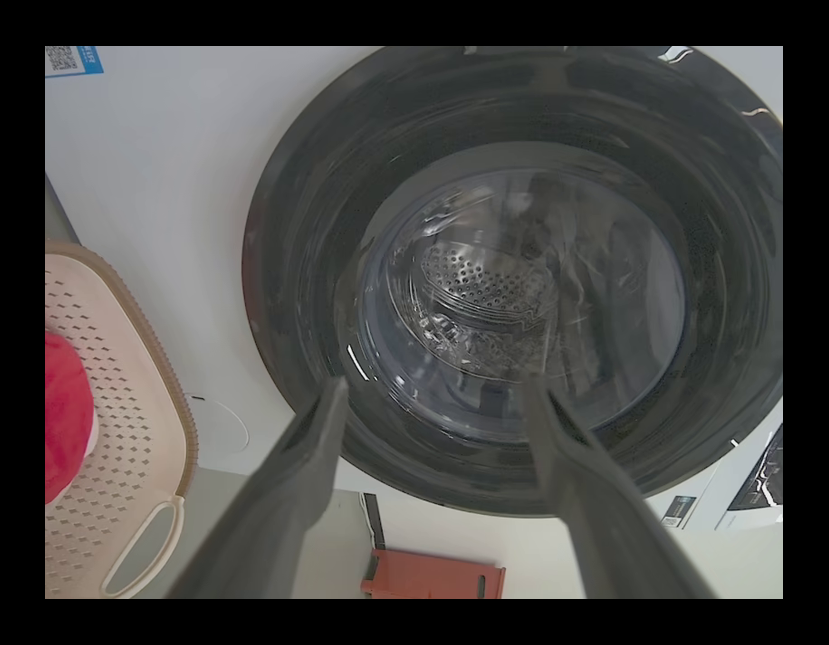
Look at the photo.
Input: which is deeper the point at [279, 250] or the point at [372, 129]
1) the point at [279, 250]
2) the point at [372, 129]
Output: 1)
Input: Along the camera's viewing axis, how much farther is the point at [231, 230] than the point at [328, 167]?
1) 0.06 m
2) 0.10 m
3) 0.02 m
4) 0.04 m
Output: 1)
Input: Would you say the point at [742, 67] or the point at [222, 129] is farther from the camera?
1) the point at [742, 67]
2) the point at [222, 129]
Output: 2)
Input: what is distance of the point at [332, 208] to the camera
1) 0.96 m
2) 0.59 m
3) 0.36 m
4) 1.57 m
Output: 3)
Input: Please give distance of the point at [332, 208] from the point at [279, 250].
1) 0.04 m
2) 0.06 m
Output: 2)
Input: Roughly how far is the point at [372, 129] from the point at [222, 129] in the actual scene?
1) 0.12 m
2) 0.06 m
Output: 1)
